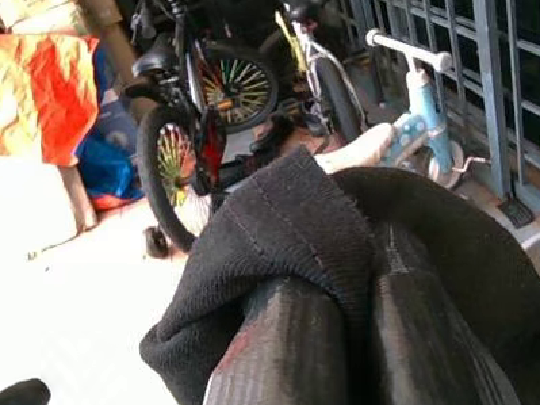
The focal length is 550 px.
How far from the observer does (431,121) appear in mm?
1292

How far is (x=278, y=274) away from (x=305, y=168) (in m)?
0.025

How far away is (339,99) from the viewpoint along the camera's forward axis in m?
1.420

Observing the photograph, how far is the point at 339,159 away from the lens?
125.9cm

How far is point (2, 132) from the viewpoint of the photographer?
5.937 ft

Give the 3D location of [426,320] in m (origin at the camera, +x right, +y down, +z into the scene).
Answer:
(0.019, 0.014, 0.065)

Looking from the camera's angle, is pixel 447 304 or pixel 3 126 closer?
pixel 447 304

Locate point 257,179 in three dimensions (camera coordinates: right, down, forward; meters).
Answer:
(-0.002, -0.004, 0.095)

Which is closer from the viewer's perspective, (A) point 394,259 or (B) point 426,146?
(A) point 394,259

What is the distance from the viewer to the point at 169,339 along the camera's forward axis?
0.345 ft

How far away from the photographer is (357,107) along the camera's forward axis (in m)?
1.517

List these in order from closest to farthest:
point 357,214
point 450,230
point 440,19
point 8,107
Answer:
1. point 357,214
2. point 450,230
3. point 440,19
4. point 8,107

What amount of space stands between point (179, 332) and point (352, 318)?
0.042 meters

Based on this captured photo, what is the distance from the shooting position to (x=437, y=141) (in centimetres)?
131.8

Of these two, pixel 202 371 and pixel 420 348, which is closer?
pixel 420 348

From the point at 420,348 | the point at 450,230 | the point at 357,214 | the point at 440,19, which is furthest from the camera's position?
the point at 440,19

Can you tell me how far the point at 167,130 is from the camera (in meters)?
1.500

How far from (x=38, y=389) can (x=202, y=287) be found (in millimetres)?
226

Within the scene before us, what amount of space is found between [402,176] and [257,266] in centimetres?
4.7

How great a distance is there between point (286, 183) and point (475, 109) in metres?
1.340

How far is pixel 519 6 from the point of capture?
106.1 cm

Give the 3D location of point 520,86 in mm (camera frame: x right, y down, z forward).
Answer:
(524, -243, 1134)

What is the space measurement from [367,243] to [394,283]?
1.0 centimetres
